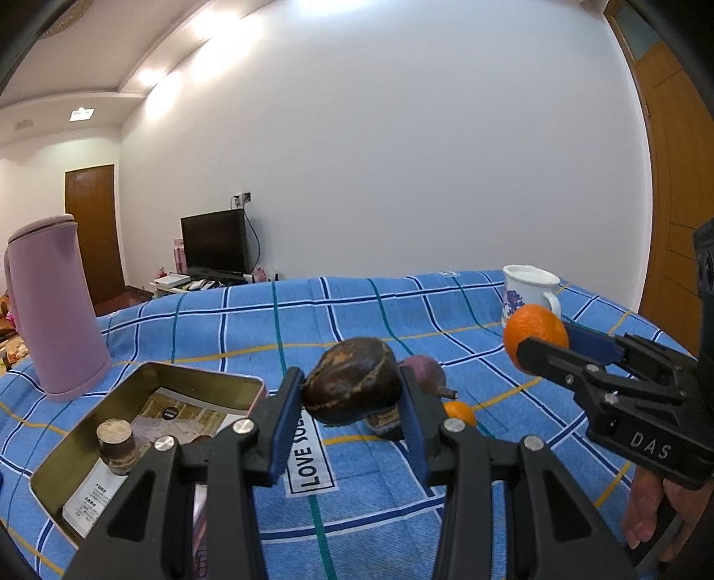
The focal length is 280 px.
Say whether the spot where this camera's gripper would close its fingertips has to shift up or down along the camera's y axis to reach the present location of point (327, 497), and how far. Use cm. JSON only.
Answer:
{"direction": "down", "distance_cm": 9.7}

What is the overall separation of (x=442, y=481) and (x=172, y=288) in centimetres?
227.4

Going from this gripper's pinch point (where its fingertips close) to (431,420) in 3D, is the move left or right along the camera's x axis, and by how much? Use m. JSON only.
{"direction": "right", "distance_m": 0.027}

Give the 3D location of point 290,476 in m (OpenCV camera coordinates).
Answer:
(-0.044, 0.127, 0.171)

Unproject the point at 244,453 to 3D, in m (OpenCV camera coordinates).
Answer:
(-0.031, 0.044, 0.068)

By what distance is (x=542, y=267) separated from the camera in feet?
3.550

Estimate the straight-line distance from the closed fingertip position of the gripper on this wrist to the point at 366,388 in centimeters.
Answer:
3.7

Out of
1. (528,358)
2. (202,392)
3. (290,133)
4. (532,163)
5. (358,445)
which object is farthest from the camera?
(290,133)

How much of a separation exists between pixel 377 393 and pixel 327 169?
1.547 m

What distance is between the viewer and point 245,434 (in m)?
0.072

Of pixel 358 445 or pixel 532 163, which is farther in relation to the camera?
pixel 532 163

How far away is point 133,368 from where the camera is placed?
0.280 m

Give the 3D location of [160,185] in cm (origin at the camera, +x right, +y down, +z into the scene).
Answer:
(-197.0, -125.2, 214.1)

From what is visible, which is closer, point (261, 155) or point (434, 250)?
point (434, 250)

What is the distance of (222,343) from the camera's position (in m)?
0.329

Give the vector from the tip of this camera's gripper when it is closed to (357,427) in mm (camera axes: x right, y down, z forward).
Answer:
(7, 72, 91)

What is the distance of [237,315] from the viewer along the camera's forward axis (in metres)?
0.368

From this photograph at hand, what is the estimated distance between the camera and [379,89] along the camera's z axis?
1129mm

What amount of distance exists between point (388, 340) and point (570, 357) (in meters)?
0.274

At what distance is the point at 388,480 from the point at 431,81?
1.576m

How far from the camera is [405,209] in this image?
51.60 inches

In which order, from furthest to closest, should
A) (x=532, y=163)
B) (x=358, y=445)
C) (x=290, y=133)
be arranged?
(x=290, y=133) > (x=532, y=163) > (x=358, y=445)

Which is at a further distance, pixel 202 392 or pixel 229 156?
pixel 229 156

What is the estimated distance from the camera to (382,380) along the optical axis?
9.7 cm

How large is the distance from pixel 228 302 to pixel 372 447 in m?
0.297

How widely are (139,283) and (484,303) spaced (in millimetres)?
4008

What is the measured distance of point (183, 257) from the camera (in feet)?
6.726
